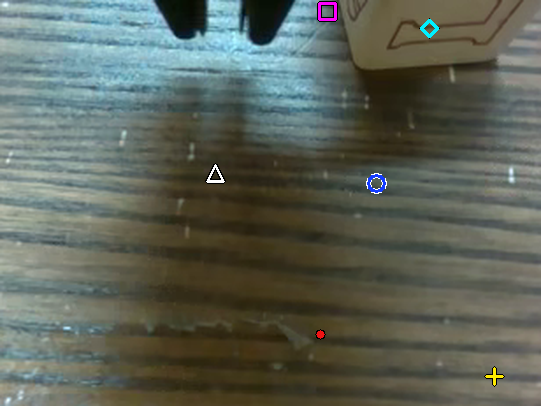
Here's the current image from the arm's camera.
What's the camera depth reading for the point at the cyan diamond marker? 10 centimetres
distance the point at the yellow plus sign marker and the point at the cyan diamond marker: 6 centimetres
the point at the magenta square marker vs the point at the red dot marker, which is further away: The point at the magenta square marker
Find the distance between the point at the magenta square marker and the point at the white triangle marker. 4 centimetres
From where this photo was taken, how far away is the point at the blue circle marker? 11 centimetres
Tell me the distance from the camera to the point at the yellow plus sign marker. 10 centimetres
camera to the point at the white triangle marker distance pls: 10 centimetres
